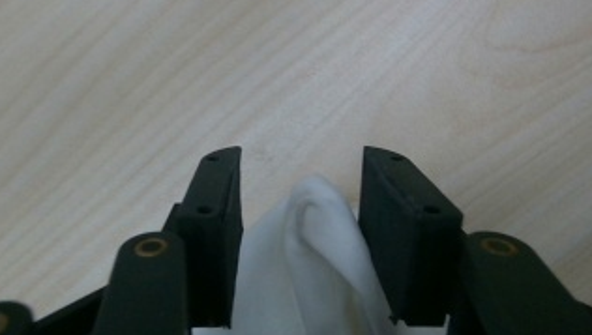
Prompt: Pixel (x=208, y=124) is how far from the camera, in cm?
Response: I'd say 15.8 cm.

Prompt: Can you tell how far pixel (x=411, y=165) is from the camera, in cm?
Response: Somewhere near 9.5 cm.

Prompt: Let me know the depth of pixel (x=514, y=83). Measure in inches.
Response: It's roughly 5.8 in from the lens.

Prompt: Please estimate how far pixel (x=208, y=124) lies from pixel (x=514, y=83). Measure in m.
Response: Straight line: 0.112 m.

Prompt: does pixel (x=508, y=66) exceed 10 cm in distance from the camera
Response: yes

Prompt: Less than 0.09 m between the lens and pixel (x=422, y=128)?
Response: no

